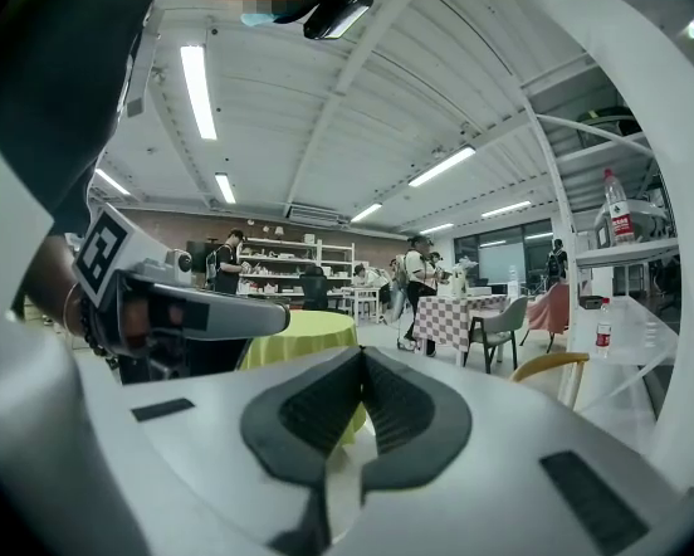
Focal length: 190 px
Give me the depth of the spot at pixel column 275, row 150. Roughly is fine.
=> 8 ft
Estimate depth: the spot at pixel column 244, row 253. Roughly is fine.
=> 14 ft
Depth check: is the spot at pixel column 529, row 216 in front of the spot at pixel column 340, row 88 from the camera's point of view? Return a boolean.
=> false
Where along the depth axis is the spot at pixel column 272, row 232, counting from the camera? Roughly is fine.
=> 15 ft
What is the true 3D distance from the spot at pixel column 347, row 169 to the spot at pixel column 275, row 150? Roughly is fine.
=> 4 ft
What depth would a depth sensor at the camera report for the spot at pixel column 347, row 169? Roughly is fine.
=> 10 ft
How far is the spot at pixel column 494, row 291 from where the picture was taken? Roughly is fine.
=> 15 ft
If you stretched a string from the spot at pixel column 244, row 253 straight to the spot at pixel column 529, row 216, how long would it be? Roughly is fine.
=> 23 ft
